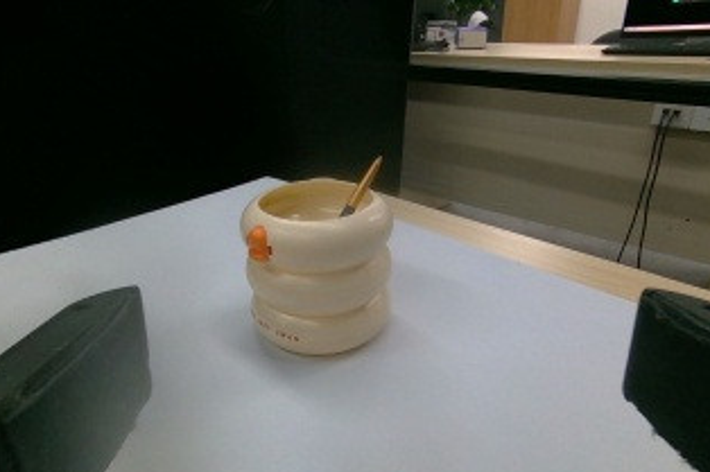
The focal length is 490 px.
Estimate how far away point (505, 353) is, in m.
0.335
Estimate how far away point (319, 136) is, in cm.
123.2
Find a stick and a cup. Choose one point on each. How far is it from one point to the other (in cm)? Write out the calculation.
Stick: at (362, 188), depth ≈ 34.3 cm
Cup: at (317, 265), depth ≈ 30.0 cm
Gap in the image plane ≈ 6.2 cm
Depth gap = 34.3 − 30.0 = 4.3 cm
Straight-line distance = √(gap in the image plane² + depth gap²) = √(6.2² + 4.3²) = 7.5 cm
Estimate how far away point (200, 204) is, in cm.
62.7
